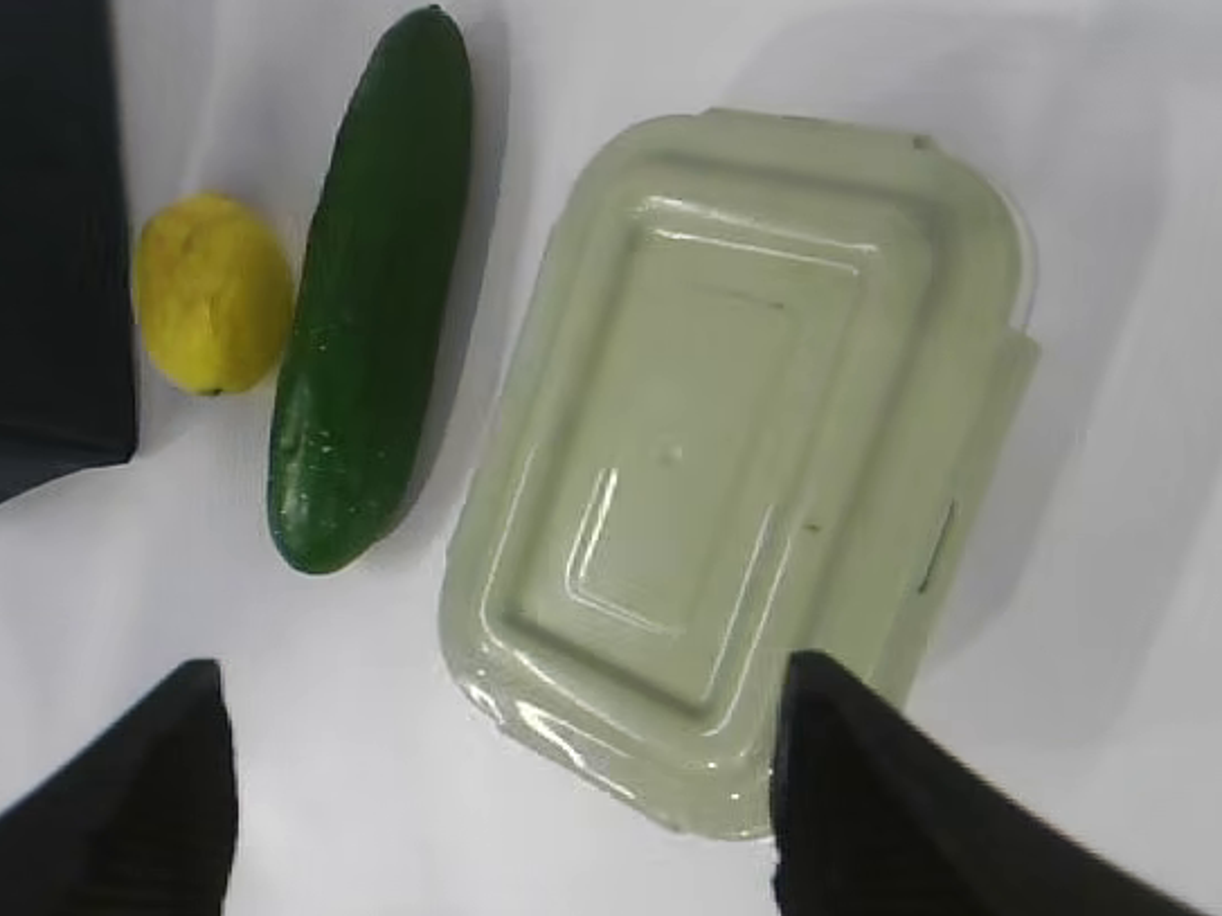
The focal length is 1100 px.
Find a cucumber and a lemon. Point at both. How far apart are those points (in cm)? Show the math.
Cucumber: pixel (354, 383), depth ≈ 32.0 cm
Lemon: pixel (210, 268), depth ≈ 35.6 cm
Gap across the image ≈ 6.5 cm
Depth gap = 35.6 - 32.0 = 3.6 cm
Straight-line distance = √(gap across the image² + depth gap²) = √(6.5² + 3.6²) = 7.4 cm
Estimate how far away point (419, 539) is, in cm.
34.8
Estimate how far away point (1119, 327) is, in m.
0.241
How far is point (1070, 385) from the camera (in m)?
0.246
